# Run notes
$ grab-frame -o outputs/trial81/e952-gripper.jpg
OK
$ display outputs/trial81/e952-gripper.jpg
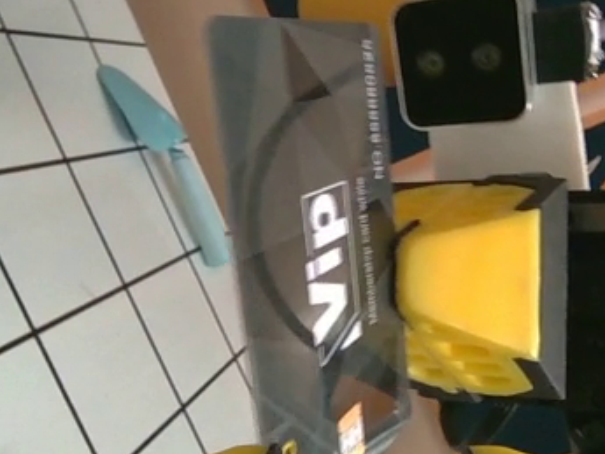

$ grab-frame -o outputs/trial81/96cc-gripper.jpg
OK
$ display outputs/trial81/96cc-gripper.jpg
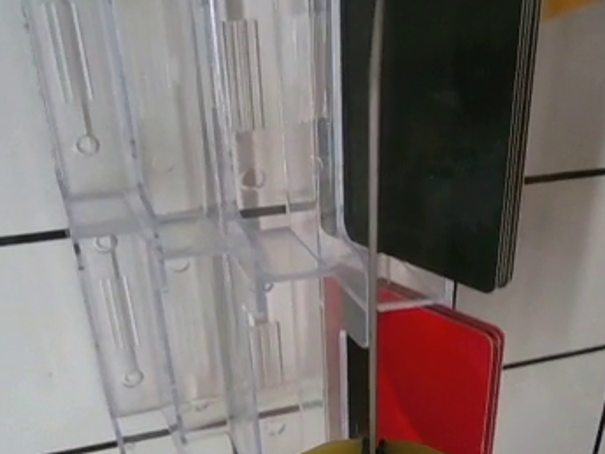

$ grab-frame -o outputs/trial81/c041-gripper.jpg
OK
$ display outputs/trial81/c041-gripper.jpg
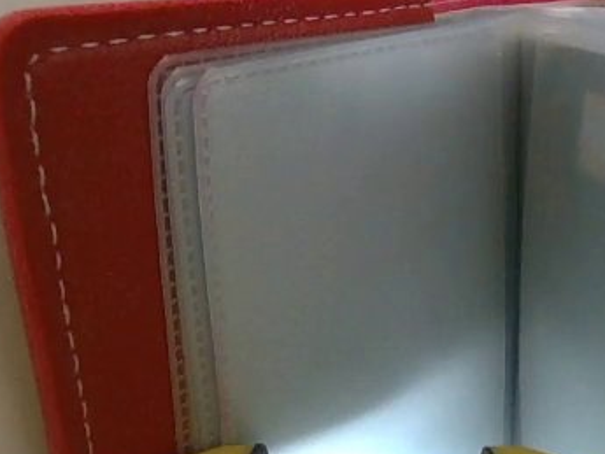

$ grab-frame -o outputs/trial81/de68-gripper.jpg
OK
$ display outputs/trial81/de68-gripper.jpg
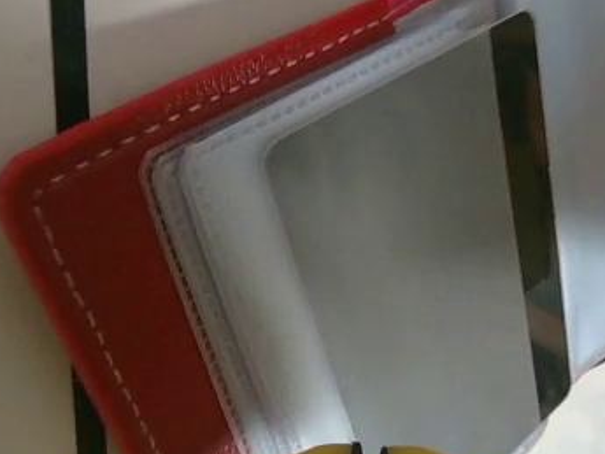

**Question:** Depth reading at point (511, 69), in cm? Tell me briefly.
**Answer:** Roughly 10.8 cm.

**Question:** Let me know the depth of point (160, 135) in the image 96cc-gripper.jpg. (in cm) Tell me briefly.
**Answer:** Looks like 24.2 cm.

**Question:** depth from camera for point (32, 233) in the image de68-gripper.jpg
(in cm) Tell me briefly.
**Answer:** About 7.9 cm.

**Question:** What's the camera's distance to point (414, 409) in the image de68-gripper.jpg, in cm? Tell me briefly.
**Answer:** Somewhere near 11.5 cm.

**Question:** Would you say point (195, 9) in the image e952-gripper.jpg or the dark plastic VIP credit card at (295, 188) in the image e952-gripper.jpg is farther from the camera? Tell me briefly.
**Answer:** It's point (195, 9) in the image e952-gripper.jpg.

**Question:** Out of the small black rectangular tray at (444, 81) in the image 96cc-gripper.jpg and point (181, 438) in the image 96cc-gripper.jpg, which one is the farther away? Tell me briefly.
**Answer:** Point (181, 438) in the image 96cc-gripper.jpg is the more distant one.

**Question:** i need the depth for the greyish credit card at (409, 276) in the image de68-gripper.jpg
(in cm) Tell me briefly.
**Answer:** Maybe 10.6 cm.

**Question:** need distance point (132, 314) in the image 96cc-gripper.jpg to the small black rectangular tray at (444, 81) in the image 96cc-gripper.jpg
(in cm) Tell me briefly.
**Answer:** About 16.9 cm.

